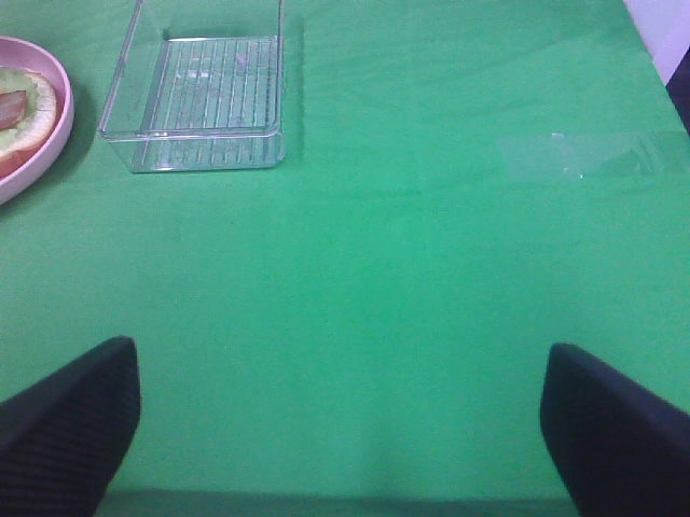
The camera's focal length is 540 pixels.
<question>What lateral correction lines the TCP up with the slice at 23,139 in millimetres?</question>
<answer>With respect to the gripper tips, the lateral displacement of the slice at 23,139 is 243 mm to the left.</answer>
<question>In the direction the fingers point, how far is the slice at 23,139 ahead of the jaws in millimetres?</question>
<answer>The approach depth from the fingertips to the slice at 23,139 is about 327 mm.</answer>
